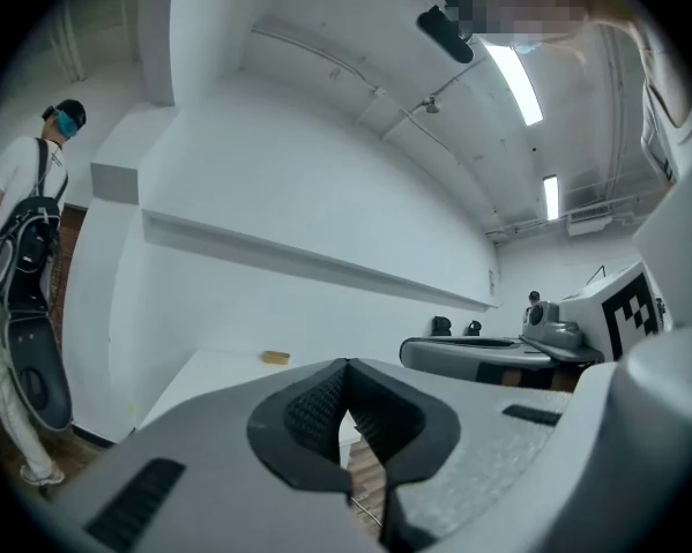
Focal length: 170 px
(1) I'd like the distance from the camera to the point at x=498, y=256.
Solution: 3862 millimeters.
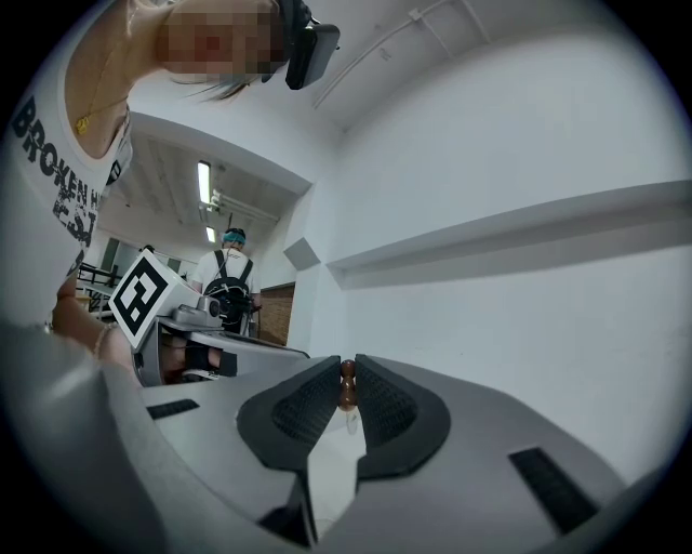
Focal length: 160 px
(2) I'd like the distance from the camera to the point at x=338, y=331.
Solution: 1095 millimeters.
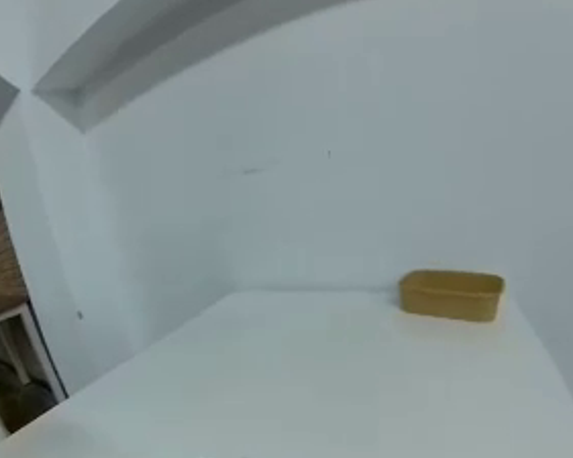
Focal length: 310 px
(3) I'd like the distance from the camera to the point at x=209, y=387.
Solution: 361 millimeters.
